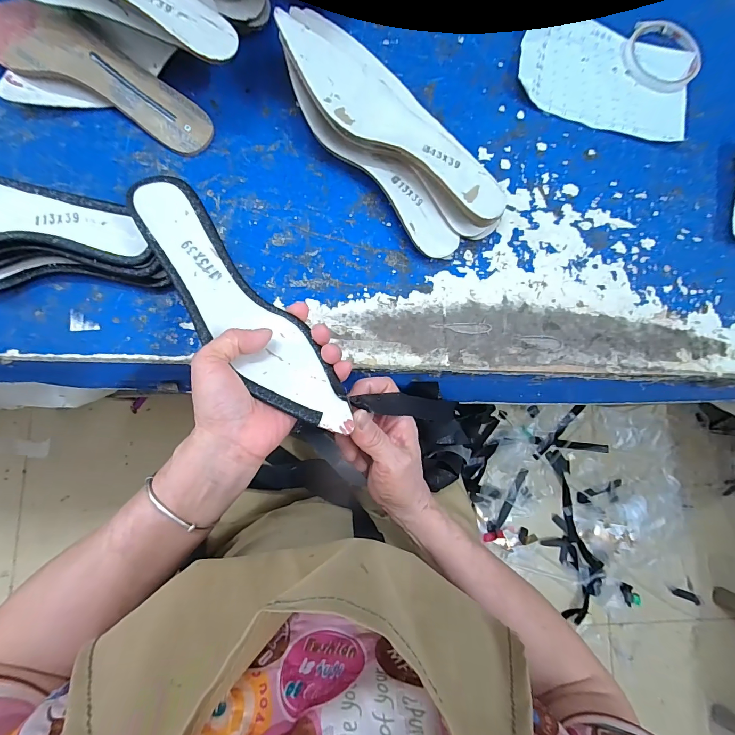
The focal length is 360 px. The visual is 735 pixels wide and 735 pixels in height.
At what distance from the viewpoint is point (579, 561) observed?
1.00m

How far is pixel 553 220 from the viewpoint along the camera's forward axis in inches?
15.79

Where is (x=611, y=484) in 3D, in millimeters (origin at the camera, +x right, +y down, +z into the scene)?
(695, 339, 1046)

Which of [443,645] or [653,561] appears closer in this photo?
[443,645]

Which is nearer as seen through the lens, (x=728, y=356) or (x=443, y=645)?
(x=443, y=645)

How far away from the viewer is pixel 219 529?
0.38m

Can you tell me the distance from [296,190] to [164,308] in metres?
0.18

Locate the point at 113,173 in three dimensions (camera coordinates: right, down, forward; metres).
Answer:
(-0.255, -0.192, 0.354)

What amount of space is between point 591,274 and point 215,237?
378 mm

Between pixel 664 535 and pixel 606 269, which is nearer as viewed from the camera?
pixel 606 269

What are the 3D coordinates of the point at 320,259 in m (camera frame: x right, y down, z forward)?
(-0.049, -0.109, 0.365)

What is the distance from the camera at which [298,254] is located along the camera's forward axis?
1.191ft

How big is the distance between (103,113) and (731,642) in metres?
1.78

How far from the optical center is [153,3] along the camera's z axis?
305 mm

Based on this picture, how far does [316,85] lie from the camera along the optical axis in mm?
323

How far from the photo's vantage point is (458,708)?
0.550ft

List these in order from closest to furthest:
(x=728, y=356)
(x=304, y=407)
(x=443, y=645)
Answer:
(x=443, y=645)
(x=304, y=407)
(x=728, y=356)

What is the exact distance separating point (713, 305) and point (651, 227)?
108 millimetres

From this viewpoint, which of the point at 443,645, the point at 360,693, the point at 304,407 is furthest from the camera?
the point at 304,407

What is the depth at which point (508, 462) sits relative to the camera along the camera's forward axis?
1.03m

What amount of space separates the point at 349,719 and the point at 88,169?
486 mm

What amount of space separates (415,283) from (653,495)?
112.0 centimetres

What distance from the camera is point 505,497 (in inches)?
39.75
